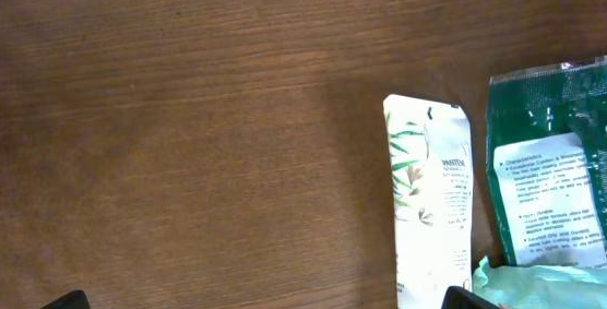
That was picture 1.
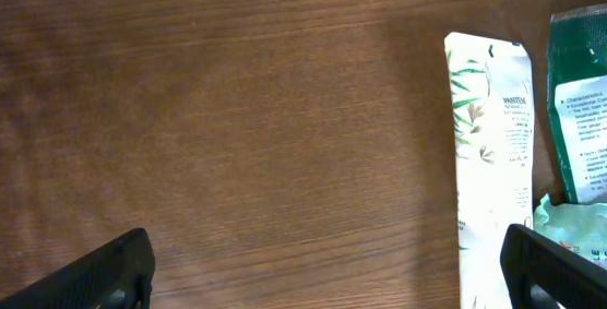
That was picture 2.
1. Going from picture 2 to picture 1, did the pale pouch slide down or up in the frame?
Down.
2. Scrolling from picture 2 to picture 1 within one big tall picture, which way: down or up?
Up.
